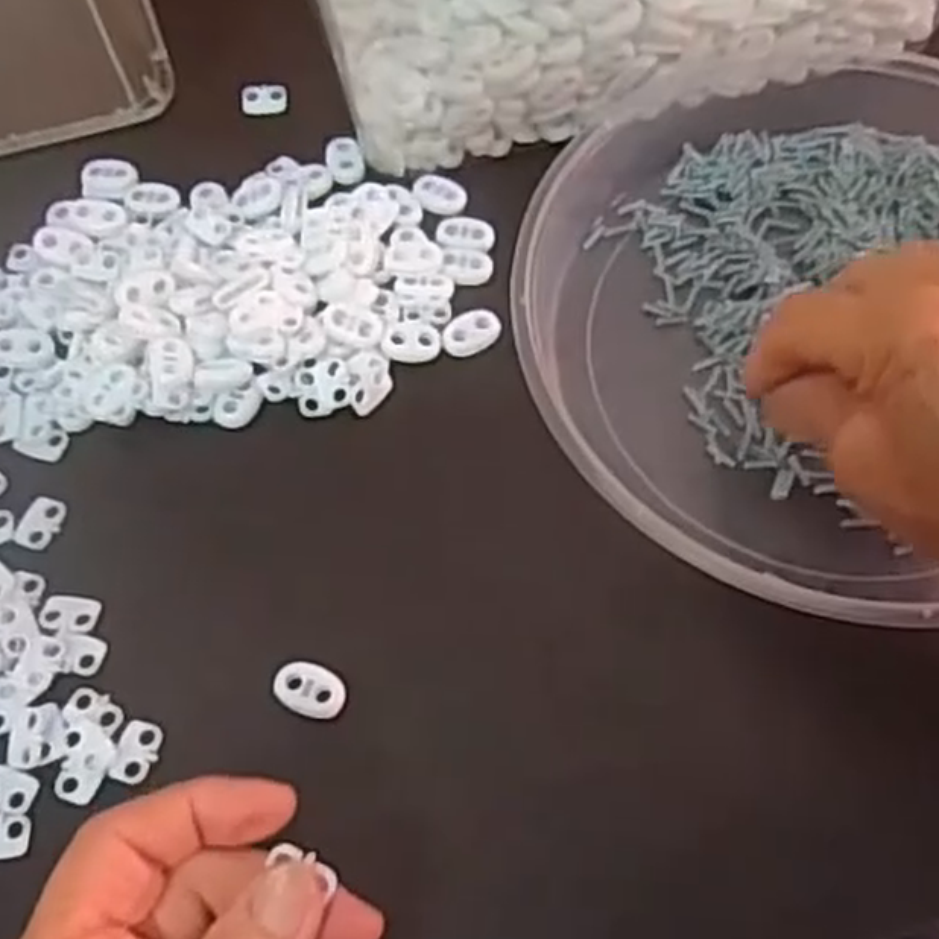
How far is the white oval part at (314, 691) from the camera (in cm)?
33.9
